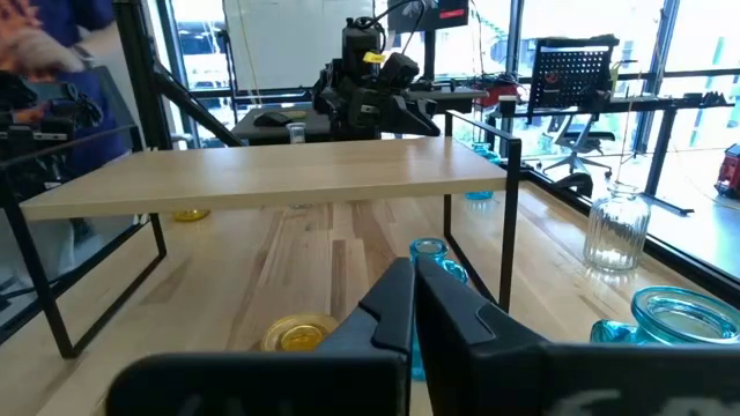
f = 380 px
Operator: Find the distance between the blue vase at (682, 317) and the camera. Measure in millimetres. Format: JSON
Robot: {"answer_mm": 184}
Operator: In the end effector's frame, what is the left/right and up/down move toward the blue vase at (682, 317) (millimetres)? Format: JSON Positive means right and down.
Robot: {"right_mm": 140, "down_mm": 60}
